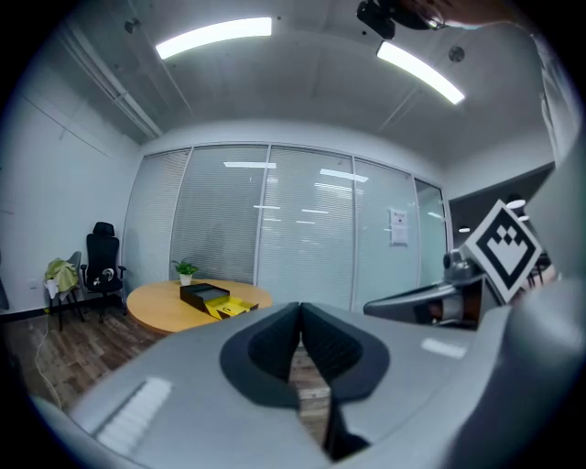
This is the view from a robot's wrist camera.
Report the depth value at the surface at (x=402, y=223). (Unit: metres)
1.68 meters
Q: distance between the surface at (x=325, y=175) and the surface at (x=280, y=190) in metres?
0.60 meters
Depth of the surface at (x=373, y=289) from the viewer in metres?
1.52 meters
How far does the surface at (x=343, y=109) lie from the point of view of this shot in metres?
1.82 meters
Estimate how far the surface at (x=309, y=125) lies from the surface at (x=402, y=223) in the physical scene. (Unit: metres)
1.94 meters
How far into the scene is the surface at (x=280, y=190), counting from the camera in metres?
1.54 meters
